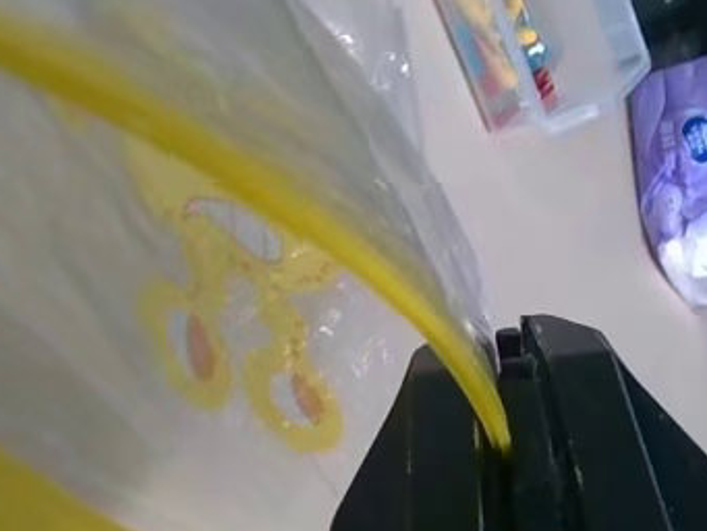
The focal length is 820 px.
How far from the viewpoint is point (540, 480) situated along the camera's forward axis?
66 mm

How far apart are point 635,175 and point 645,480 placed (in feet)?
1.633

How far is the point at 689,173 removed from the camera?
476mm

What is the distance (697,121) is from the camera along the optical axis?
1.587 feet

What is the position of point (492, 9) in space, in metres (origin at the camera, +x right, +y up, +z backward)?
(0.058, 0.107, -0.344)

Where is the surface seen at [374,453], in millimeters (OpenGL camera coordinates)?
(2, -16, -72)

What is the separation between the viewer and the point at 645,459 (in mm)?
65

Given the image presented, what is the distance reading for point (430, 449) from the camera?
6.9cm

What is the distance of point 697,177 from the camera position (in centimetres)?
47.5

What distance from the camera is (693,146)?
0.479m

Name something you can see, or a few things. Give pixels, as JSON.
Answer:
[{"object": "clear plastic bag", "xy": [44, 262]}]

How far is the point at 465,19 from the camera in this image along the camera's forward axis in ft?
1.106
